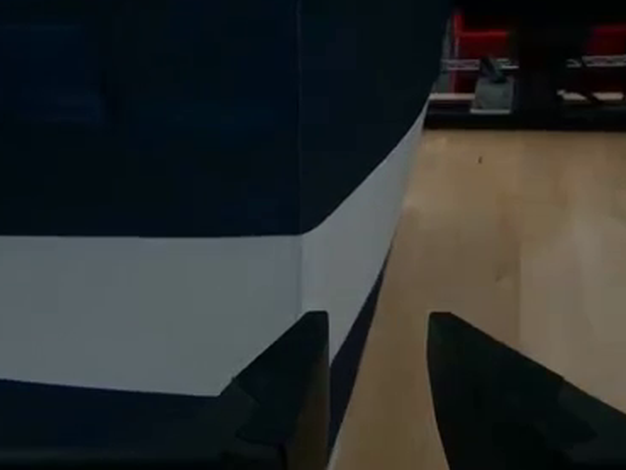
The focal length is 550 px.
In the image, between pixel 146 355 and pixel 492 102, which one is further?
pixel 492 102

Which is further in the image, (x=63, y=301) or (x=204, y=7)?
(x=63, y=301)

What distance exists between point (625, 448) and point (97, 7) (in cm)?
12.8

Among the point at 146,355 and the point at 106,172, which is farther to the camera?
the point at 146,355

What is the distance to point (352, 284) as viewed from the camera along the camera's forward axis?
0.646ft

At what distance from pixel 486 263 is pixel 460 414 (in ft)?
1.17

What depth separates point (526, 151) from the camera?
0.63 meters

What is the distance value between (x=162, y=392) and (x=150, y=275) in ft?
0.18

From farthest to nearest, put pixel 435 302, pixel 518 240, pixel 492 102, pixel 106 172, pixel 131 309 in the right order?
pixel 492 102 > pixel 518 240 > pixel 435 302 > pixel 131 309 > pixel 106 172

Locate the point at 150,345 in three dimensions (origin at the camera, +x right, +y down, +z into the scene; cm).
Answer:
(-5.4, 3.7, 18.5)

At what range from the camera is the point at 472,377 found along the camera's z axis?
80 millimetres

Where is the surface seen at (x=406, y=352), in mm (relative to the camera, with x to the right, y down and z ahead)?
(59, 74, 343)

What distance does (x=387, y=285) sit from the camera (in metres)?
0.41

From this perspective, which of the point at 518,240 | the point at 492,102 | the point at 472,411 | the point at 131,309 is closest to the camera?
the point at 472,411

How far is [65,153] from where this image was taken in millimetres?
148

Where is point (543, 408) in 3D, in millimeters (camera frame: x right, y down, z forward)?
(29, 21, 66)

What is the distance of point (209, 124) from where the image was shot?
0.14 m

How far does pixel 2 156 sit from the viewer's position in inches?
5.98

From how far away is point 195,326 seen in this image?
176 millimetres

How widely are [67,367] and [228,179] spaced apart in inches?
4.21

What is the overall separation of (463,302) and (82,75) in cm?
30.8

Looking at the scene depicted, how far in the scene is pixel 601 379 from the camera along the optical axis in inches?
12.01
